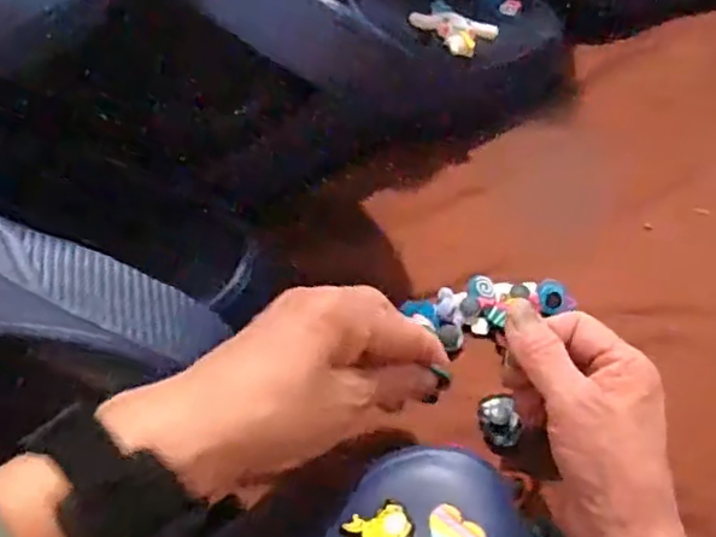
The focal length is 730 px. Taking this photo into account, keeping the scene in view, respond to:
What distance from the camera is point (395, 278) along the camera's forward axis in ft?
1.490

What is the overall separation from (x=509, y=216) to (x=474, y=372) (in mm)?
129

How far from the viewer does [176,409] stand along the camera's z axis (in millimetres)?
274

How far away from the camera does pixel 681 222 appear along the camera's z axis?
46.7 cm

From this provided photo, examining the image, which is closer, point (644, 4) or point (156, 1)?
point (156, 1)

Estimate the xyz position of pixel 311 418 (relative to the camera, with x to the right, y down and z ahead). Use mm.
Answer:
(-17, 60, 299)

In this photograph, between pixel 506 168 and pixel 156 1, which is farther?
pixel 506 168

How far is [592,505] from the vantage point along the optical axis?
0.287 metres

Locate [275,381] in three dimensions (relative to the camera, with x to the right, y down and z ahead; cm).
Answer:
(-3.0, 4.3, 28.5)

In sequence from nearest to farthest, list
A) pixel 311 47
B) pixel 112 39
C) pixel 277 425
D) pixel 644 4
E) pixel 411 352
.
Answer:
pixel 277 425, pixel 411 352, pixel 112 39, pixel 311 47, pixel 644 4

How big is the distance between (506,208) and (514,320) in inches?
6.99

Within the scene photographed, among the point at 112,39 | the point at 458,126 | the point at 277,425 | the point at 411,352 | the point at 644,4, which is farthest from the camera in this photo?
the point at 644,4

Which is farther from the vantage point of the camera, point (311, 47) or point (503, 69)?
point (503, 69)

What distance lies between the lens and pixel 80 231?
37.8cm

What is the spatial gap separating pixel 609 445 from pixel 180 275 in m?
0.235

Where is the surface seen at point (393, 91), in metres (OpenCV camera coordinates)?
(0.025, -0.114, 0.477)

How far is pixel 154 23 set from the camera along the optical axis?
0.383 m

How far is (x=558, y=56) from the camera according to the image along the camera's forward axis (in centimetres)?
52.6

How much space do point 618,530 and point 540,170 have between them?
0.933ft

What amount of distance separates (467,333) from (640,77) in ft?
0.857

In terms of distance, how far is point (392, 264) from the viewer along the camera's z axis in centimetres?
46.2

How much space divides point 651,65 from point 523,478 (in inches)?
13.63

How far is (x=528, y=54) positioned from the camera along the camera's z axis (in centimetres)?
51.4
